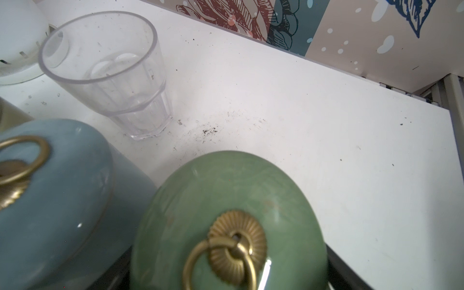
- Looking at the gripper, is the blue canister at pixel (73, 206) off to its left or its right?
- left
